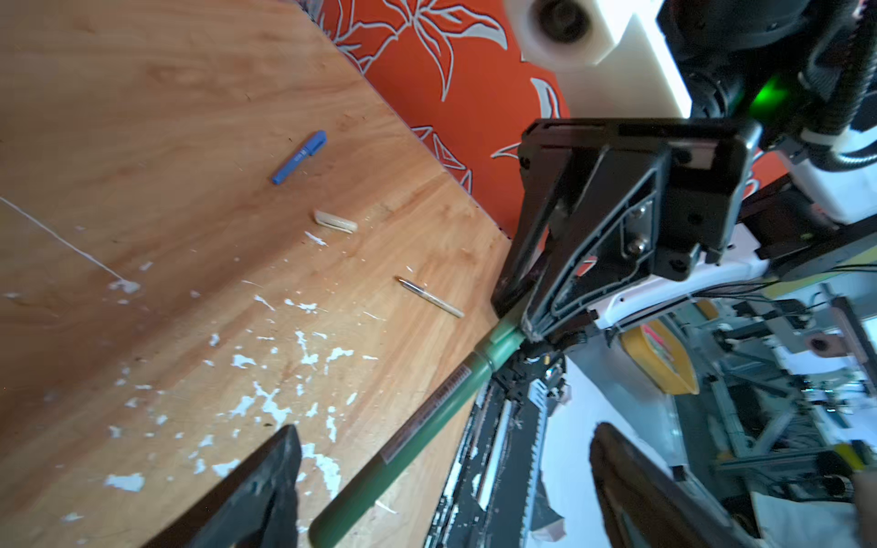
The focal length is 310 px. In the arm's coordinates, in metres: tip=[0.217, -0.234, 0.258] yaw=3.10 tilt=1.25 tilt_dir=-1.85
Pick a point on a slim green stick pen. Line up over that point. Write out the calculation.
Slim green stick pen: at (408, 441)
Going straight down, the gripper lands at: (406, 455)
Gap right in the image ≈ 0.000 m
Gap up in the image ≈ 0.004 m
Image right, in the arm's axes = (cos(yaw), sin(yaw)) = (cos(3.10), sin(3.10)) = (-0.999, 0.042)
Image up, in the arm's axes = (-sin(yaw), cos(yaw)) = (-0.042, -0.999)
Move = gap right × image right + gap up × image up = 0.000 × (-0.999, 0.042) + 0.004 × (-0.042, -0.999) = (0.000, -0.004) m
Target = tip + move = (0.217, -0.234) + (0.000, -0.004) = (0.217, -0.238) m
Distance to move = √(0.000² + (-0.004)²) = 0.004 m
Already lined up (within 0.02 m)? 0.004 < 0.02, so yes
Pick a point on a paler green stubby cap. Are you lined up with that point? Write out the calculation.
Paler green stubby cap: at (503, 343)
Going straight down, the gripper lands at: (406, 455)
Gap right in the image ≈ 0.028 m
Gap up in the image ≈ 0.037 m
Image right, in the arm's axes = (cos(yaw), sin(yaw)) = (cos(3.10), sin(3.10)) = (-0.999, 0.042)
Image up, in the arm's axes = (-sin(yaw), cos(yaw)) = (-0.042, -0.999)
Move = gap right × image right + gap up × image up = 0.028 × (-0.999, 0.042) + 0.037 × (-0.042, -0.999) = (-0.030, -0.036) m
Target = tip + move = (0.217, -0.234) + (-0.030, -0.036) = (0.187, -0.270) m
Distance to move = √((-0.030)² + (-0.036)²) = 0.047 m
Lined up (within 0.02 m)? 0.047 ≥ 0.02, so no
